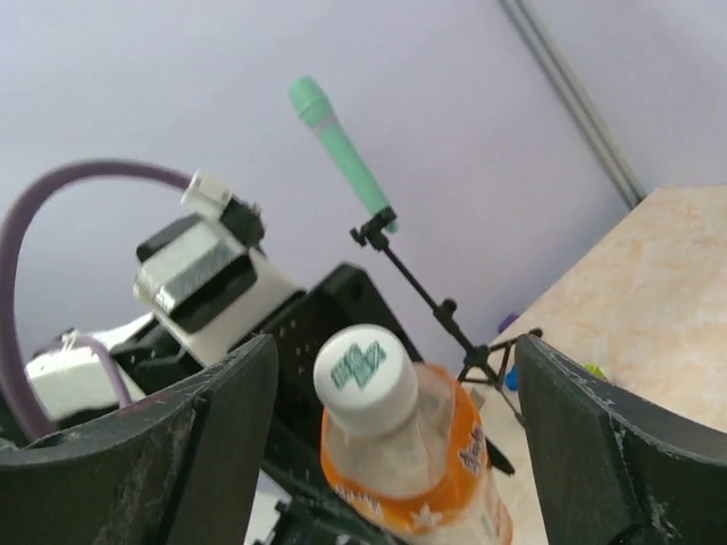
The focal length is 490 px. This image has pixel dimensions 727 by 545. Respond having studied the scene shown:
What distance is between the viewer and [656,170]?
826 mm

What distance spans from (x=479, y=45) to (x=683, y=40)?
319 millimetres

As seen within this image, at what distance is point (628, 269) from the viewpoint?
714 millimetres

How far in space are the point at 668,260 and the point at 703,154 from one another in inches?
7.69

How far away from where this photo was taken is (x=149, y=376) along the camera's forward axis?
0.34 m

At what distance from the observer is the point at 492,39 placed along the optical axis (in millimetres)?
828

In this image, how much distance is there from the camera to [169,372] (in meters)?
0.33

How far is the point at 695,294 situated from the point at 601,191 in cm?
37.8

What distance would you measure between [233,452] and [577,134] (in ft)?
3.04

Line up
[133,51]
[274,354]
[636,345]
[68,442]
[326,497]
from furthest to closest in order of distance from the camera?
1. [133,51]
2. [636,345]
3. [326,497]
4. [274,354]
5. [68,442]

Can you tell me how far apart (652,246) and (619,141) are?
0.796 feet

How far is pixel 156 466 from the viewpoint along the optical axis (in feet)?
0.25

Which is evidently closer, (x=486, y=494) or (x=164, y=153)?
(x=486, y=494)

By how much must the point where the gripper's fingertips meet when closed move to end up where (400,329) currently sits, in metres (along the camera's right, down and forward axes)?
(0.009, 0.008, 0.102)

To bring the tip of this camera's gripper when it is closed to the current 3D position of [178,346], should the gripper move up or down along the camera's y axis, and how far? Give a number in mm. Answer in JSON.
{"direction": "down", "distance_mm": 28}

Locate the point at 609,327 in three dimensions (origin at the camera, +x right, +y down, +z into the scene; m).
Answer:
(0.336, 0.075, 0.641)

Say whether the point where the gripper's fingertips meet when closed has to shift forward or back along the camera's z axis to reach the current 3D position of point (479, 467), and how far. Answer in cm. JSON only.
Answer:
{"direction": "forward", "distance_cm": 3.0}

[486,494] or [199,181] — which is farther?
[199,181]

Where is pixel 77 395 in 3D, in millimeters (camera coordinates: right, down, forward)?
(-243, 106, 441)

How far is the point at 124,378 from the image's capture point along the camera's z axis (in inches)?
15.06

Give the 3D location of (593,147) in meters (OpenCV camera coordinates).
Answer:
(0.430, -0.235, 0.879)

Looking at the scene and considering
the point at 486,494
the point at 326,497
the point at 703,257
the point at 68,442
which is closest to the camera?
the point at 68,442

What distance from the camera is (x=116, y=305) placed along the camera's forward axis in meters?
0.76

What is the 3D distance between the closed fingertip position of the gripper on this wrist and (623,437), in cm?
8.0

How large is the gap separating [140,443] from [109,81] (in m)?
0.79

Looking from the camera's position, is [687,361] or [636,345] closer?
[687,361]

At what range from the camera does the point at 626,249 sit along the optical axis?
763mm
